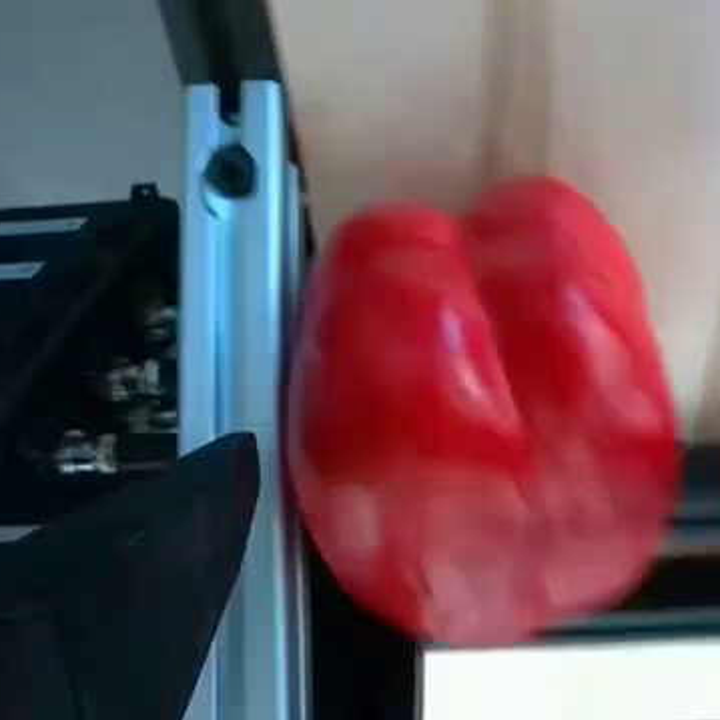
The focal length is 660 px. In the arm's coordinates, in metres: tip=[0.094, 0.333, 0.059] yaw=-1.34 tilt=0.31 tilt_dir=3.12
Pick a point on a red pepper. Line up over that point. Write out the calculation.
Red pepper: at (478, 402)
Where the gripper would land: (513, 472)
Offset right in the picture ≈ -0.006 m
Offset up in the picture ≈ 0.014 m
Picture right, in the arm's axes = (cos(yaw), sin(yaw)) = (cos(-1.34), sin(-1.34)) = (0.229, -0.973)
Picture up, in the arm's axes = (-sin(yaw), cos(yaw)) = (0.973, 0.229)
Move = offset right * picture right + offset up * picture up = -0.006 * (0.229, -0.973) + 0.014 * (0.973, 0.229) = (0.012, 0.009) m
Goal = tip + move = (0.094, 0.333) + (0.012, 0.009) = (0.106, 0.342) m
Length of the move = sqrt(0.012^2 + 0.009^2) = 0.015 m
Lined up before the move (within 0.02 m)? 0.015 < 0.02, so yes
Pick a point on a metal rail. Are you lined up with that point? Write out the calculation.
Metal rail: at (253, 301)
Where the gripper would land: (513, 472)
Offset right in the picture ≈ -0.054 m
Offset up in the picture ≈ 0.010 m
Picture right, in the arm's axes = (cos(yaw), sin(yaw)) = (cos(-1.34), sin(-1.34)) = (0.229, -0.973)
Picture up, in the arm's axes = (-sin(yaw), cos(yaw)) = (0.973, 0.229)
Move = offset right * picture right + offset up * picture up = -0.054 * (0.229, -0.973) + 0.010 * (0.973, 0.229) = (-0.003, 0.055) m
Goal = tip + move = (0.094, 0.333) + (-0.003, 0.055) = (0.091, 0.388) m
Length of the move = sqrt((-0.003)^2 + 0.055^2) = 0.055 m
Lined up (within 0.02 m)? 0.055 >= 0.02, so no
